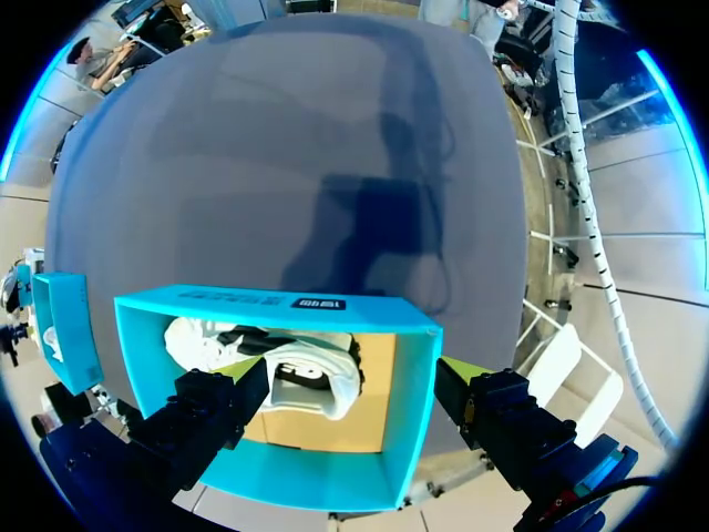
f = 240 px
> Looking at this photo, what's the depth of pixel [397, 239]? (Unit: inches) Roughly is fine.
13 in.
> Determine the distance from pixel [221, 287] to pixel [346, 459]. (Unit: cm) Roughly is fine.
36 cm.
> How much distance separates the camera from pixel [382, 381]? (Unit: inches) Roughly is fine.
13 in.
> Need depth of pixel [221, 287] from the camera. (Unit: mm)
314 mm.
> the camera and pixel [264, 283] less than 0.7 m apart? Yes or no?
Yes.
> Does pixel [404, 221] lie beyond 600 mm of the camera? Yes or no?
No.
